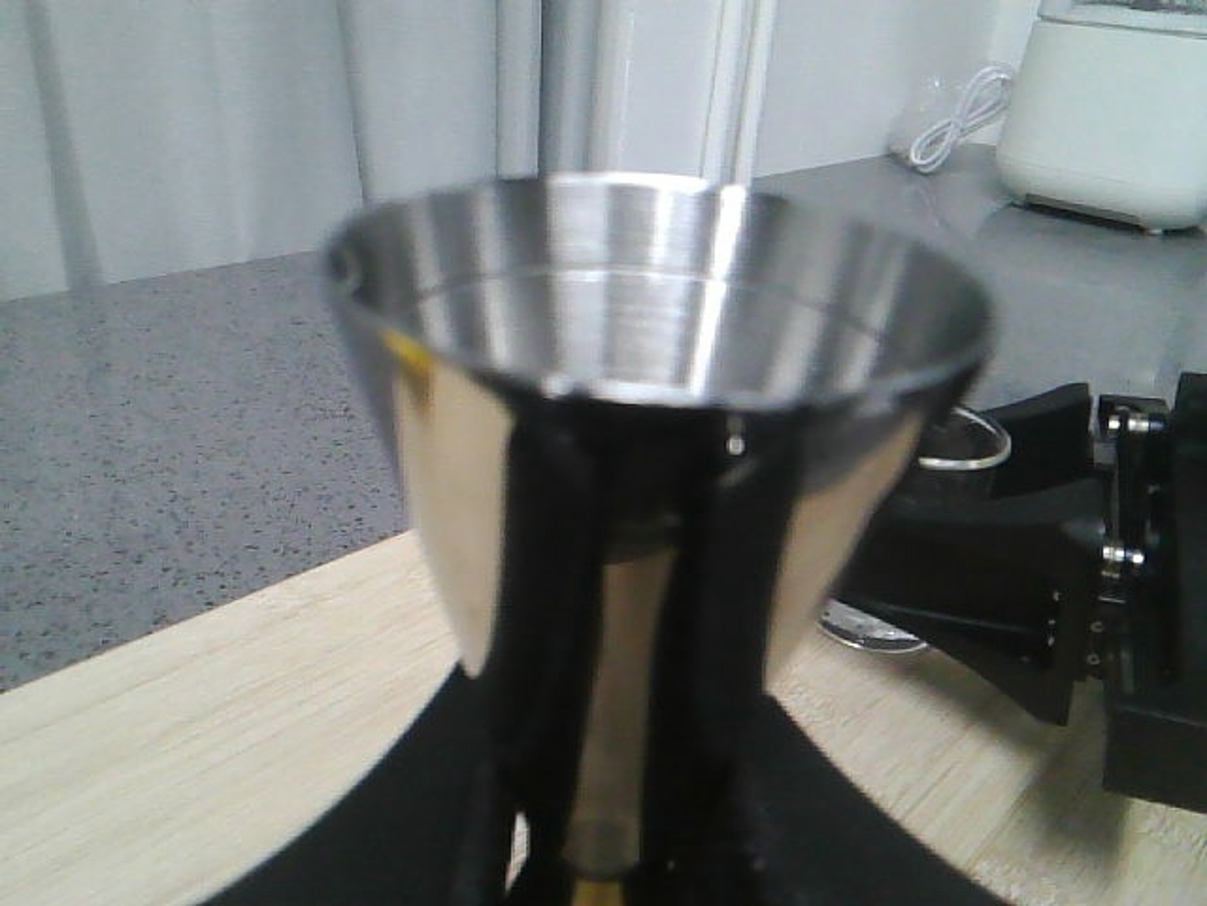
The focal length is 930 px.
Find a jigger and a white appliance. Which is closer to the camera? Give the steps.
Jigger: pixel (727, 461), depth ≈ 5.0 cm
White appliance: pixel (1104, 133), depth ≈ 81.4 cm
Comparison: 5.0 < 81.4
Closer: jigger
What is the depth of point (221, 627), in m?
0.245
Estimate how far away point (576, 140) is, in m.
0.743
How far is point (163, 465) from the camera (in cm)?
34.9
